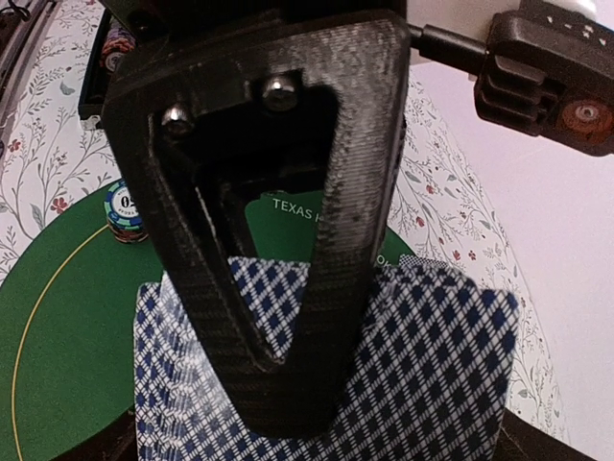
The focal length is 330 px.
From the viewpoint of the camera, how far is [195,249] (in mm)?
61

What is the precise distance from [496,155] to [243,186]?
579 millimetres

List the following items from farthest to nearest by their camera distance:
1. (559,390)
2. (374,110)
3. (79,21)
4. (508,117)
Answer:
(559,390) → (79,21) → (508,117) → (374,110)

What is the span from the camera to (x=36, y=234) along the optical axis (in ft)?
0.669

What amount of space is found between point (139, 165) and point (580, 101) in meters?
0.110

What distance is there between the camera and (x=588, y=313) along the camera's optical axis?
0.382 metres

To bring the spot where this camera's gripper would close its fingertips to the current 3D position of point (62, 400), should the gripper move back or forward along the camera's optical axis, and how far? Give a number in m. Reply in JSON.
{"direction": "forward", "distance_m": 0.070}

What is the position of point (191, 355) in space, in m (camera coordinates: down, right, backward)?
(0.028, -0.026, -0.066)

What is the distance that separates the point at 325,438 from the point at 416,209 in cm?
40.0

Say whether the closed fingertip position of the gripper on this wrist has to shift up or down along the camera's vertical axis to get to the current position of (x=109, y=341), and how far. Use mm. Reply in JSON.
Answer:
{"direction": "down", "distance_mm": 31}

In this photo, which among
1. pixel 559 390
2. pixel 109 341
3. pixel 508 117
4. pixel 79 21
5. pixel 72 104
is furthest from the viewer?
pixel 559 390

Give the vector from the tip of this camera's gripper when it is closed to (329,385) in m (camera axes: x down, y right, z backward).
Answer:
(-0.023, 0.003, 0.037)

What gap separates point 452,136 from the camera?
588 millimetres

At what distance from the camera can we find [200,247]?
0.201 feet

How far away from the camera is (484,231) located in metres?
0.484

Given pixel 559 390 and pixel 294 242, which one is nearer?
pixel 294 242

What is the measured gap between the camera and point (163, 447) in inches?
2.46

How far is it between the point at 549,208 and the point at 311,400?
55.9 centimetres

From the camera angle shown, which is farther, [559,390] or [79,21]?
[559,390]

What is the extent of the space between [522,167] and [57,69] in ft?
2.308

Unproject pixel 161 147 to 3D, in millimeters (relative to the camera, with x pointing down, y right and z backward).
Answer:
(-17, -30, -62)

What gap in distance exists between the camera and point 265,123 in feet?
0.200

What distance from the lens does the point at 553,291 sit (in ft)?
1.446

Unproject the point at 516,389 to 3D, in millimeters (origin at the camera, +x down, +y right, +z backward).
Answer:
(230, 299, -364)

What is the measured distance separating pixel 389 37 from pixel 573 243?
1.805ft

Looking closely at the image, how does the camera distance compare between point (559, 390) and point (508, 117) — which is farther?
point (559, 390)

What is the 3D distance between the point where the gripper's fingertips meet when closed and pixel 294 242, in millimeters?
223
